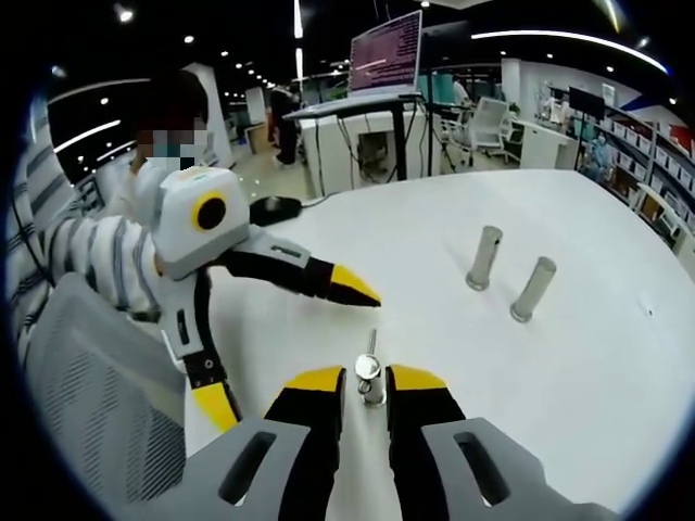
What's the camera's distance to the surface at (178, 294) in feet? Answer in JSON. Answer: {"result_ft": 0.4}
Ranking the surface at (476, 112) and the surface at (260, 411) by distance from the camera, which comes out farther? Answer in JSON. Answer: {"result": "surface at (476, 112)"}
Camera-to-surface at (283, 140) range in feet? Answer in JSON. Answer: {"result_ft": 10.1}
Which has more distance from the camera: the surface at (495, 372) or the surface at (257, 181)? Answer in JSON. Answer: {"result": "surface at (257, 181)"}
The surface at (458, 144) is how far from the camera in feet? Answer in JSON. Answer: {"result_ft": 6.3}
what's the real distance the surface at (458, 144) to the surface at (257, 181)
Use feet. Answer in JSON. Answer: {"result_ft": 8.6}
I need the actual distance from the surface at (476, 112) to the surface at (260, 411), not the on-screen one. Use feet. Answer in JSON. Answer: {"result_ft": 7.5}
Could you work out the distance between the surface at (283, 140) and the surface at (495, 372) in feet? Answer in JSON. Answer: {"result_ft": 12.5}
